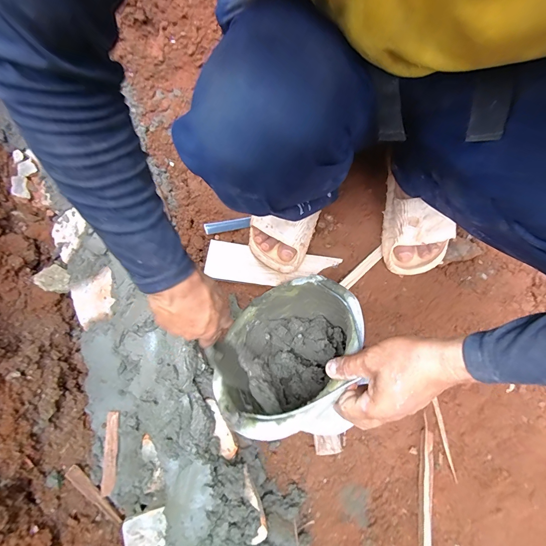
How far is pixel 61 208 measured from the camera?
2.138 ft

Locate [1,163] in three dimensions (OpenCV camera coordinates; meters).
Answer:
(-0.570, -0.230, 0.648)

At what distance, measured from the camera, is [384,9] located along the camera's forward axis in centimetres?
20.7

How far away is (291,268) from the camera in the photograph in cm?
60.5

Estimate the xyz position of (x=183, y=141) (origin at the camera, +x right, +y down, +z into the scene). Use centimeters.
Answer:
(-7.6, -11.1, 26.3)

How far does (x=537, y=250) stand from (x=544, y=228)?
0.089 ft

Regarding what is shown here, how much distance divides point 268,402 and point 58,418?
0.370 m

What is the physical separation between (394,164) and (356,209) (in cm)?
11.4

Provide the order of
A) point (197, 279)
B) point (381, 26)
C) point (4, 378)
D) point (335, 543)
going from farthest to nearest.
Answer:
point (335, 543) > point (4, 378) > point (197, 279) > point (381, 26)

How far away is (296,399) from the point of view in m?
0.529

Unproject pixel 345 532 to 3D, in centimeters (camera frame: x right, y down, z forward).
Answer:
(12.5, 44.7, 55.6)

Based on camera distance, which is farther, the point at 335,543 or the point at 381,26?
the point at 335,543

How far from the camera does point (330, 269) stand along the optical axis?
2.095ft

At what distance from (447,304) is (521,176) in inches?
15.44

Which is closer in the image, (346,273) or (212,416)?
(212,416)

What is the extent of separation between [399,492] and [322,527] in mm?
148

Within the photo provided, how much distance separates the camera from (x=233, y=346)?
55.6 centimetres

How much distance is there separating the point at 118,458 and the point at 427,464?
0.535 meters

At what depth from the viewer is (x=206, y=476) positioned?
499 millimetres

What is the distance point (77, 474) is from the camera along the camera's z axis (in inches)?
20.48

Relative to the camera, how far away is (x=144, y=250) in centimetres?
31.5

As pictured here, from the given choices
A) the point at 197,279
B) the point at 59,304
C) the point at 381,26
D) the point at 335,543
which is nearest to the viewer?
the point at 381,26

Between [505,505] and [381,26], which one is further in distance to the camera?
[505,505]
